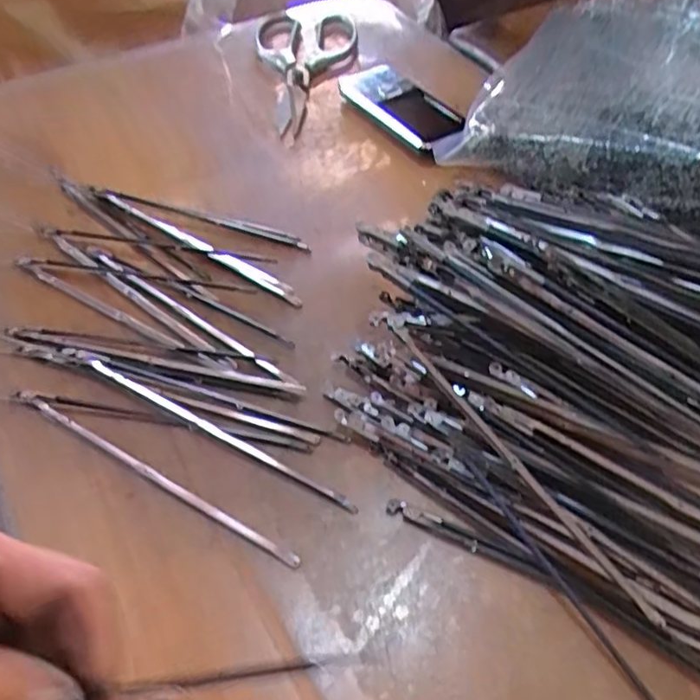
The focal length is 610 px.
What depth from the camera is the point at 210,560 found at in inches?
11.41

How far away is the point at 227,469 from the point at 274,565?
59 mm

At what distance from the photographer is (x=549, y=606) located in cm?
26.2

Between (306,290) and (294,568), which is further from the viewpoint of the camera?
(306,290)

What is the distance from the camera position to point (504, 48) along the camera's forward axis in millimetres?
596

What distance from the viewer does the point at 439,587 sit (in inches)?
10.70

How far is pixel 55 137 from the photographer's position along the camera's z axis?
2.099 feet

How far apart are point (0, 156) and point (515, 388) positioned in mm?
459

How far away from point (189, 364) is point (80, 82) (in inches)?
15.34

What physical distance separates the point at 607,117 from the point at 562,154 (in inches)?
1.99

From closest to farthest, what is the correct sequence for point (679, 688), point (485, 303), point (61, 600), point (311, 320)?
1. point (61, 600)
2. point (679, 688)
3. point (485, 303)
4. point (311, 320)

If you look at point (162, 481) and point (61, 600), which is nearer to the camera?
point (61, 600)

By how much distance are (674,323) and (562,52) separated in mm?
278

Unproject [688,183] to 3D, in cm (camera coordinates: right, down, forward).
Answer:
(22.4, -11.0, 40.1)

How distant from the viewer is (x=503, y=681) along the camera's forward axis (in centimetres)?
24.5

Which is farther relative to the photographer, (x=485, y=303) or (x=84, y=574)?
(x=485, y=303)

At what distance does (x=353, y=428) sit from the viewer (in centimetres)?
32.4

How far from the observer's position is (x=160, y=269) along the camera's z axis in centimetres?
41.4

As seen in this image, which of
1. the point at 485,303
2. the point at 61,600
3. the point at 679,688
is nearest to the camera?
the point at 61,600

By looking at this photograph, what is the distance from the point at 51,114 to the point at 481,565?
1.934 feet

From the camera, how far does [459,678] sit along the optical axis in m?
0.25

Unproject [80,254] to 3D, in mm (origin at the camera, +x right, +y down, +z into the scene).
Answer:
(-178, -62, 422)

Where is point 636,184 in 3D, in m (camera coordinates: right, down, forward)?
(0.202, -0.116, 0.428)
